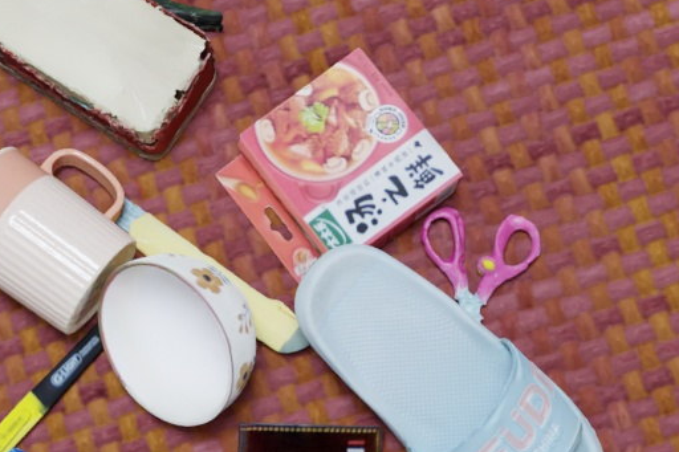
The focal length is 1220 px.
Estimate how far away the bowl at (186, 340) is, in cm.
79.0
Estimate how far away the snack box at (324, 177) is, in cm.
81.8
